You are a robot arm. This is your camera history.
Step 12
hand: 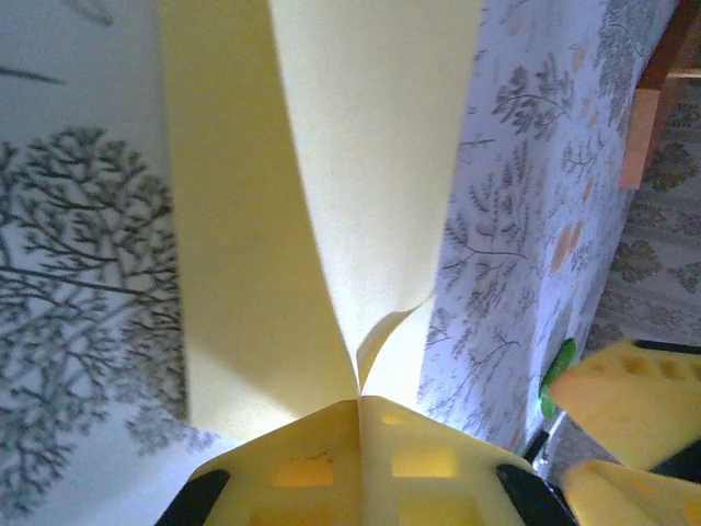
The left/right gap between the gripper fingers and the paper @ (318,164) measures 1.0 cm left.
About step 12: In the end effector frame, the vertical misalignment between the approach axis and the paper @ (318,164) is 5.1 cm up.
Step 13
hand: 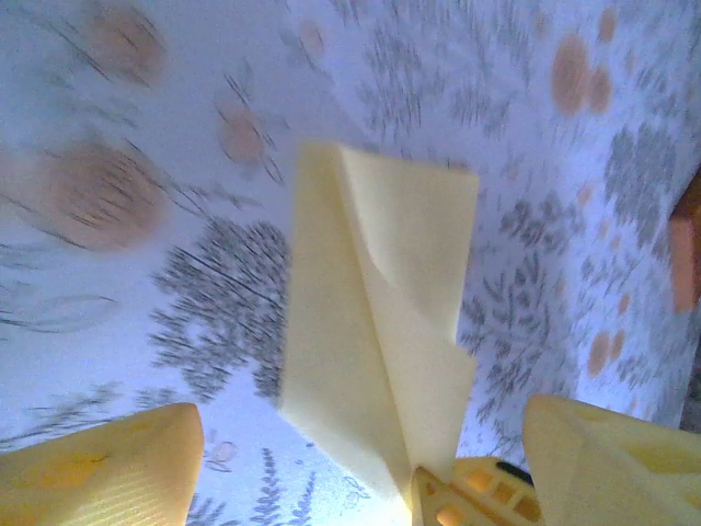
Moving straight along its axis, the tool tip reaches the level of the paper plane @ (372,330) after 8.0 cm.
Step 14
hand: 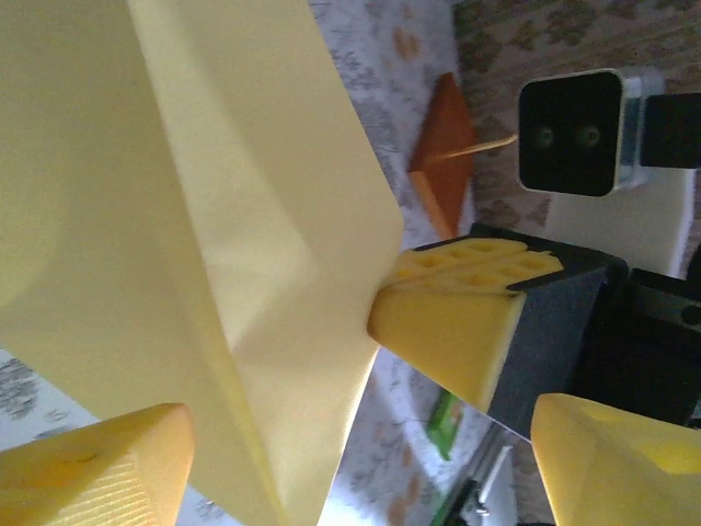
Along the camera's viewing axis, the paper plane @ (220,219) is 8.9 cm out.
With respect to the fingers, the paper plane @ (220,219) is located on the left.
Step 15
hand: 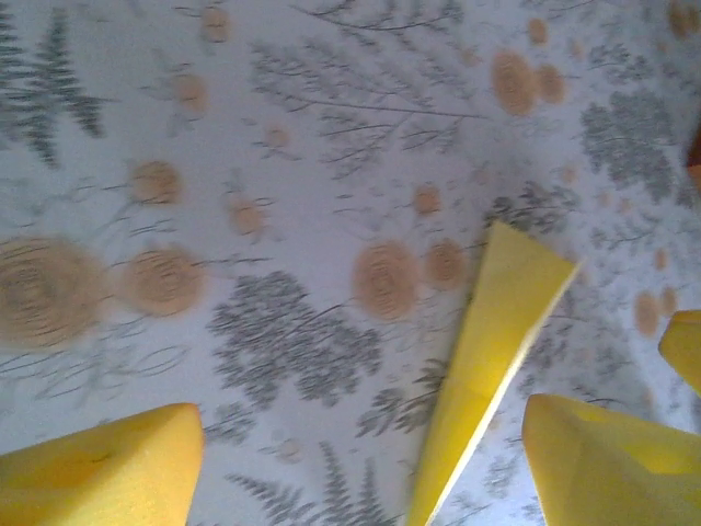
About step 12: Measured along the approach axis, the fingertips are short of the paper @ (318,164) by 2.3 cm.
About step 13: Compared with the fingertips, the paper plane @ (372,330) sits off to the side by 0.6 cm right.
